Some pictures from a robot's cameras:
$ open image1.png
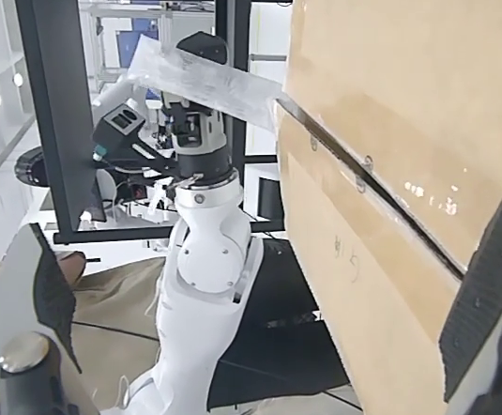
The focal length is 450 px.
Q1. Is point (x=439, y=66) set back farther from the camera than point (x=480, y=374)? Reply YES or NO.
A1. YES.

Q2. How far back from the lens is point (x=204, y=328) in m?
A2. 0.547 metres.

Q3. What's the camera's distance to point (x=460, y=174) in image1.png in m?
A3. 0.133 metres.

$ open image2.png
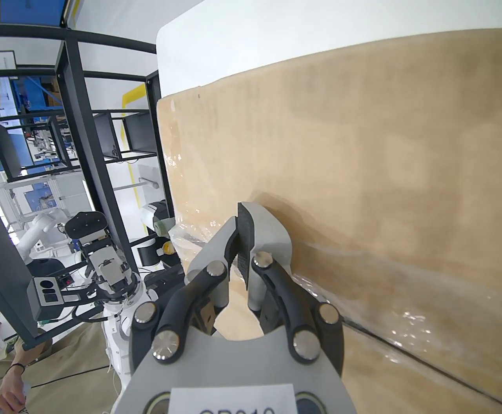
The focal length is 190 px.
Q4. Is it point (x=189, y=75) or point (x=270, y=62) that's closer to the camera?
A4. Point (x=270, y=62).

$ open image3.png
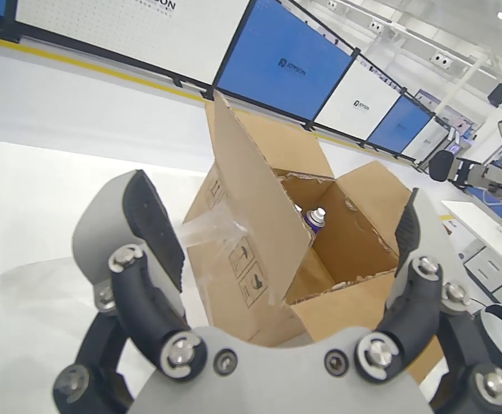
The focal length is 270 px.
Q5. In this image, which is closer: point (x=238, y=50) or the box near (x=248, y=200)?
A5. The box near (x=248, y=200).

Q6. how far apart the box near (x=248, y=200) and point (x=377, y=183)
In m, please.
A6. 0.383 metres.

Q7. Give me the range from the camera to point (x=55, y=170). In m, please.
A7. 0.458 metres.

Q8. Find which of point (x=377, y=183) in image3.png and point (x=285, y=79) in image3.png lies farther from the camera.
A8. Point (x=285, y=79) in image3.png.

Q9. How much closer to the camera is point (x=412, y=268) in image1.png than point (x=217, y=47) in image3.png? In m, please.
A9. 2.094 metres.

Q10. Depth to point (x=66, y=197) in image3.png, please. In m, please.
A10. 0.436 metres.

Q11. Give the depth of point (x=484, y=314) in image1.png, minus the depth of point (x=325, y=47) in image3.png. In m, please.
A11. -2.540 metres.

